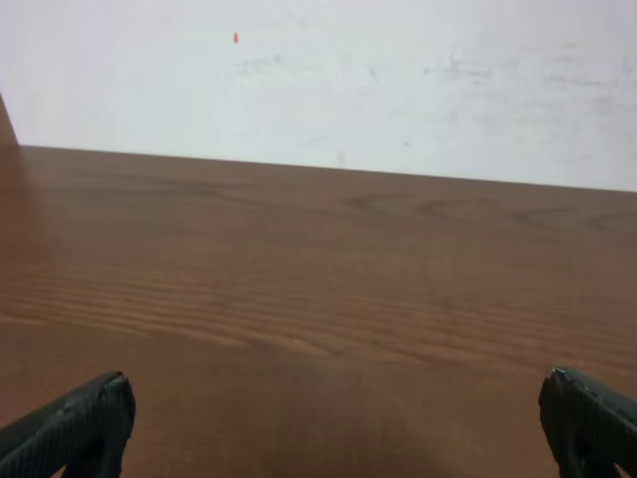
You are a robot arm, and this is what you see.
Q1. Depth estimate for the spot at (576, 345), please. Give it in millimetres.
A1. 330

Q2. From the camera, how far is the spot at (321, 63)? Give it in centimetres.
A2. 52.5

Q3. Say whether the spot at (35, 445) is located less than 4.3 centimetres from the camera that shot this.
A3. nope

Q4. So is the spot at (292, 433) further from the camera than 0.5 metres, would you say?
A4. nope

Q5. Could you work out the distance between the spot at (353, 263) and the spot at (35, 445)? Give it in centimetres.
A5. 36.3

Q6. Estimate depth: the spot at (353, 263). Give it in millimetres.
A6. 422

